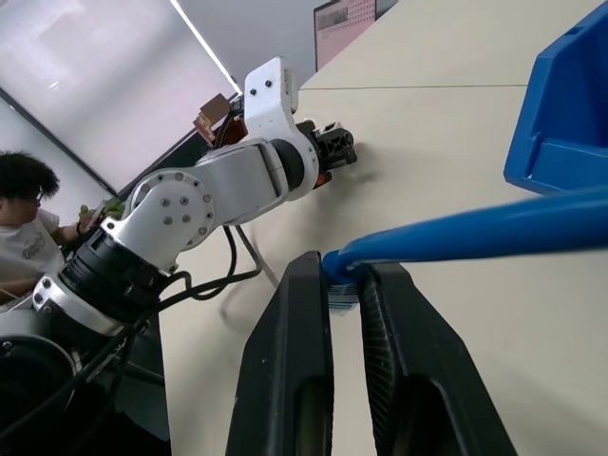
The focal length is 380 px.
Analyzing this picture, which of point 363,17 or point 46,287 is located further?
point 363,17

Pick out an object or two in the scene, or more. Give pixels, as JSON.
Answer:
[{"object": "person", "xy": [23, 224]}]

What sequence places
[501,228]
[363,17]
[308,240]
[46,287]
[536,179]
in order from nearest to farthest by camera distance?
[501,228]
[536,179]
[46,287]
[308,240]
[363,17]

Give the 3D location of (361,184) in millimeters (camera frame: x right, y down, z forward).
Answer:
(58, -41, 349)

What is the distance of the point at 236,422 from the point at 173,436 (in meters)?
0.26

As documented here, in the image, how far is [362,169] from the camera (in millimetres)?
365

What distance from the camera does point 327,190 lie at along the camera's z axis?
1.227 feet

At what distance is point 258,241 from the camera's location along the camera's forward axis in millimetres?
380

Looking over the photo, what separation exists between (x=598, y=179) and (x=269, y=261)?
0.25m

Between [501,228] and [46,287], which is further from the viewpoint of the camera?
[46,287]

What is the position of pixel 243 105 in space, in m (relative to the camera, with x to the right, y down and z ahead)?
(-0.048, -0.106, 0.323)

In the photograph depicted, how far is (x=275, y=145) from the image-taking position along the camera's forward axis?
29.8 centimetres

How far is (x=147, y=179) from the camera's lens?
238mm

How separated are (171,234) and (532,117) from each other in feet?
0.69

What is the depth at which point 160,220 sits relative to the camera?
0.24 meters

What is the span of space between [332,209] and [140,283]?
0.584ft

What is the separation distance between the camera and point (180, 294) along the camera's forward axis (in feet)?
0.98

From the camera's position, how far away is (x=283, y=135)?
0.31 metres
